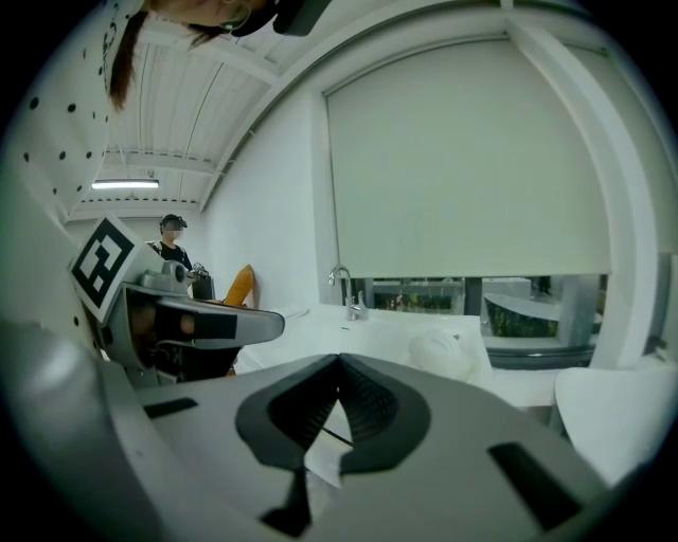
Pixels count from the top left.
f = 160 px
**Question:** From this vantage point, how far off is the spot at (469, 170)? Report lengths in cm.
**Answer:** 53.8 cm

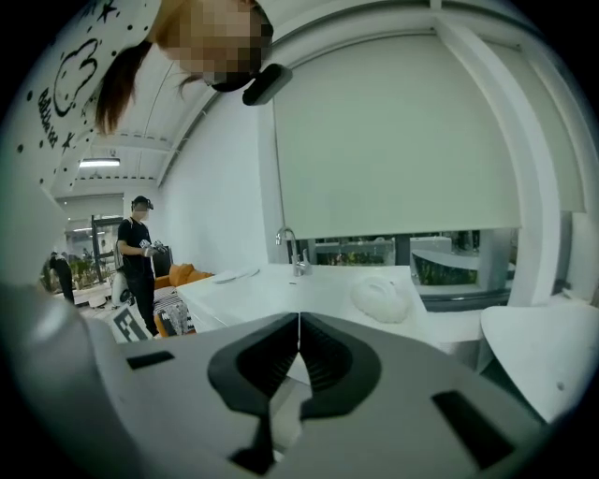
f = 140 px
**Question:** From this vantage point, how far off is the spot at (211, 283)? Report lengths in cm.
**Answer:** 65.2 cm

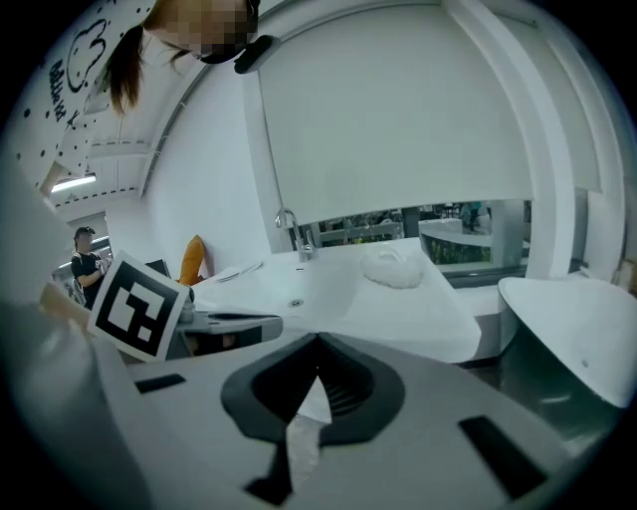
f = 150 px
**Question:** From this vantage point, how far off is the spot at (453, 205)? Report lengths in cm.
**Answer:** 61.2 cm

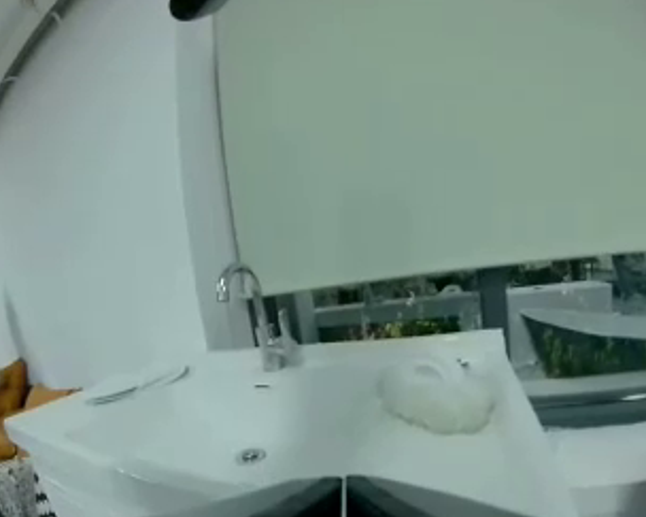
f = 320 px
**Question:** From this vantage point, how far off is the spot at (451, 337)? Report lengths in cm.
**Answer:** 62.0 cm

